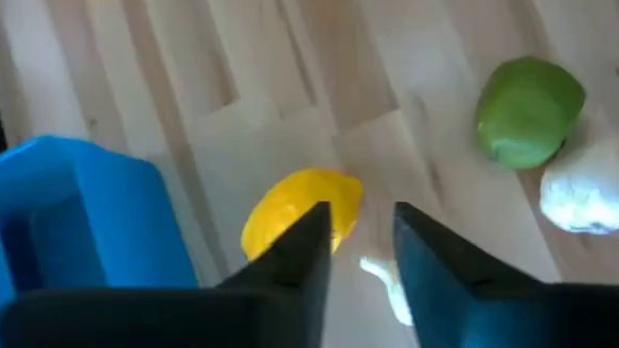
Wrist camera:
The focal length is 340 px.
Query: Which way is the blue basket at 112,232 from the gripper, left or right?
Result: Left for the blue basket at 112,232.
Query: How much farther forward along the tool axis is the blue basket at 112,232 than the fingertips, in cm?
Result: 4.7 cm along the approach axis.
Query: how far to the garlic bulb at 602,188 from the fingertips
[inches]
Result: 4.1 in away.
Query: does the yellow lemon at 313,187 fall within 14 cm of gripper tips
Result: Yes
